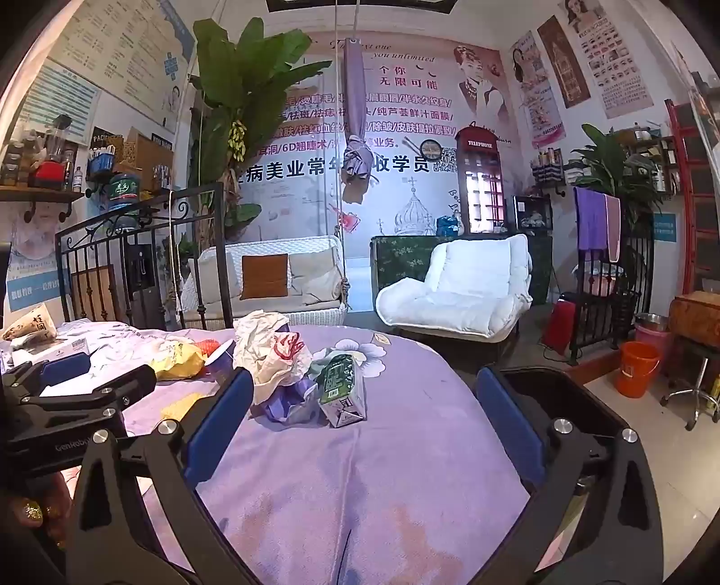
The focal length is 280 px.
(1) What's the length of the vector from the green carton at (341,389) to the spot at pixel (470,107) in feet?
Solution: Approximately 11.4 ft.
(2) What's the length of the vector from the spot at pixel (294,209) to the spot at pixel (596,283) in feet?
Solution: Approximately 8.6 ft.
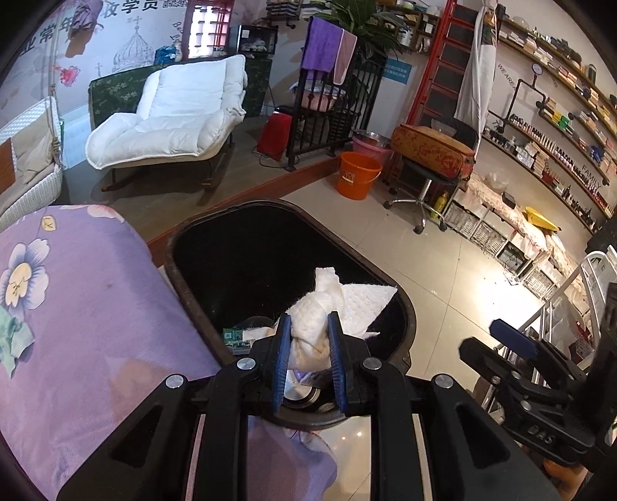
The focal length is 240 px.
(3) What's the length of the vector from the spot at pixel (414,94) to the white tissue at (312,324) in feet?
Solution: Approximately 7.0 ft.
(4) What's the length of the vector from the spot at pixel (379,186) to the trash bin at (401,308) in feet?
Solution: Approximately 5.7 ft.
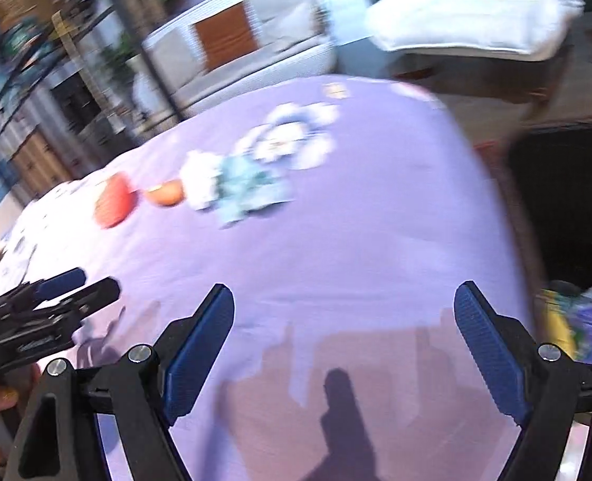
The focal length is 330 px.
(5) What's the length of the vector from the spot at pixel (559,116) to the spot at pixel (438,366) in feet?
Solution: Approximately 3.9 ft.
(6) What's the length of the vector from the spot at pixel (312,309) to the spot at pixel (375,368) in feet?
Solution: Approximately 0.2 ft.
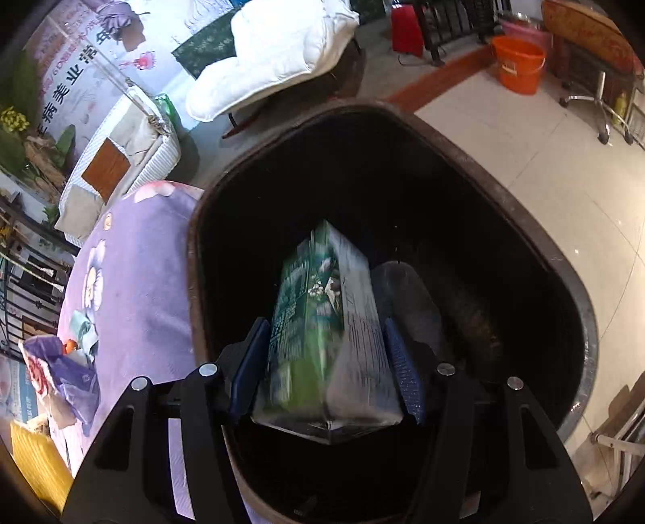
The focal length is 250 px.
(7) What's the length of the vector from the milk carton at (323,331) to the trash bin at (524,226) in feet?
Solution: Approximately 0.4 ft.
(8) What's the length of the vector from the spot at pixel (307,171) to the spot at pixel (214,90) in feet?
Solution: Approximately 3.4 ft.
